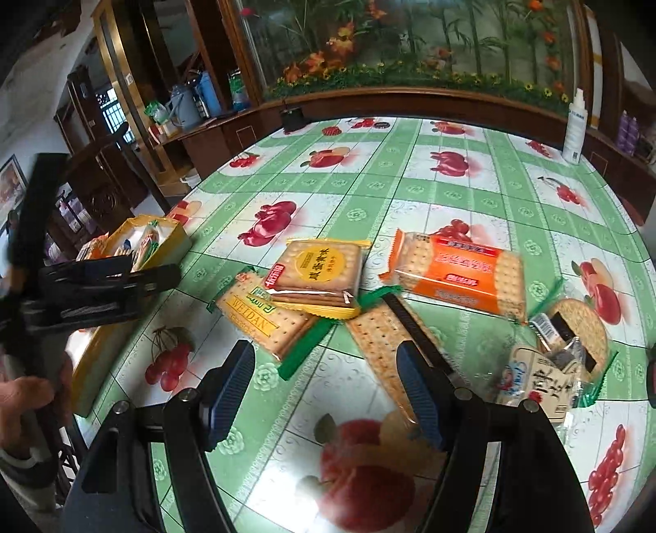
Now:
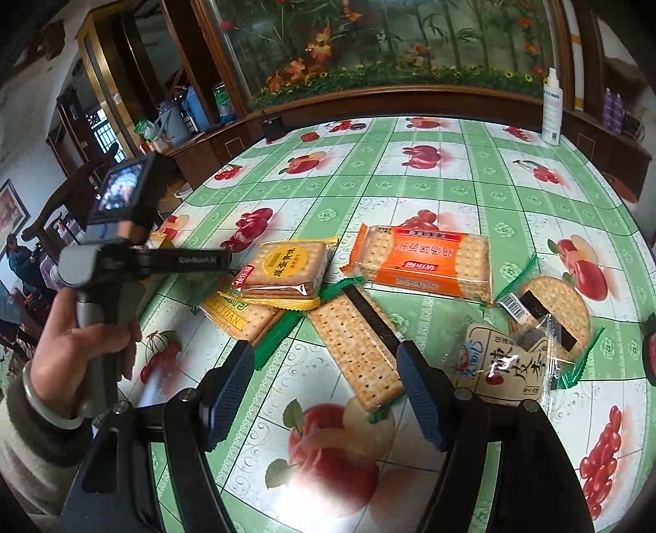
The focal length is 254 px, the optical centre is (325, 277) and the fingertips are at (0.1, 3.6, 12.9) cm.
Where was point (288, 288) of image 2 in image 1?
[326, 294]
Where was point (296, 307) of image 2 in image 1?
[335, 315]
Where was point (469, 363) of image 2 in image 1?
[513, 382]
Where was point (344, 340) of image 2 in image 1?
[386, 353]
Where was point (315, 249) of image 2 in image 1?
[351, 251]
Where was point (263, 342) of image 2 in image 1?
[293, 350]
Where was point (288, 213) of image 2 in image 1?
[314, 209]
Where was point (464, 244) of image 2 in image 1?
[501, 260]
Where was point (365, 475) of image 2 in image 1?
[400, 491]
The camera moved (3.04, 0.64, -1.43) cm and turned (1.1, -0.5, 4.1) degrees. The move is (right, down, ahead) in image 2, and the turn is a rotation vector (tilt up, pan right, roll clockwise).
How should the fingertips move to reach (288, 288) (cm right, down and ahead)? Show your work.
In image 1: (326, 294)
Lens distortion: small
Without the rotation = (326, 294) rotated by (-1.1, 0.5, -4.1) degrees = (330, 299)
Disparity in x = 330 - 288 = 42 px
Pixels from centre = 330 - 325 = 5 px
Depth = (focal length * move right - pixels from centre * move ahead) / disparity = (254 * 3.04 - 5 * (-1.43)) / 42 = (772.16 - (-7.15)) / 42 = 779.31 / 42 = 18.6 cm
Right of the camera = (x - centre x) * depth / focal length = (288 - 325) * 18.6 / 254 = -2.7 cm
Down from the camera = (y - centre y) * depth / focal length = (288 - 277) * 18.6 / 254 = 0.8 cm
Offset = (right, down, depth) - fingertips = (-2.7, 0.8, 18.6) - (0.1, 3.6, 12.9) = (-2.8, -2.8, 5.7) cm
Would closing now pinch that exact spot? no
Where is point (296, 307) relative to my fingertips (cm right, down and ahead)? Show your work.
In image 1: (335, 315)
Lens distortion: small
Without the rotation = (335, 315) rotated by (-1.1, 0.5, -4.1) degrees = (340, 319)
Disparity in x = 340 - 296 = 44 px
Pixels from centre = 340 - 325 = 15 px
Depth = (focal length * move right - pixels from centre * move ahead) / disparity = (254 * 3.04 - 15 * (-1.43)) / 44 = (772.16 - (-21.45)) / 44 = 793.61 / 44 = 18.0 cm
Right of the camera = (x - centre x) * depth / focal length = (296 - 325) * 18.0 / 254 = -2.1 cm
Down from the camera = (y - centre y) * depth / focal length = (307 - 277) * 18.0 / 254 = 2.1 cm
Offset = (right, down, depth) - fingertips = (-2.1, 2.1, 18.0) - (0.1, 3.6, 12.9) = (-2.2, -1.5, 5.1) cm
Would closing now pinch that exact spot? no
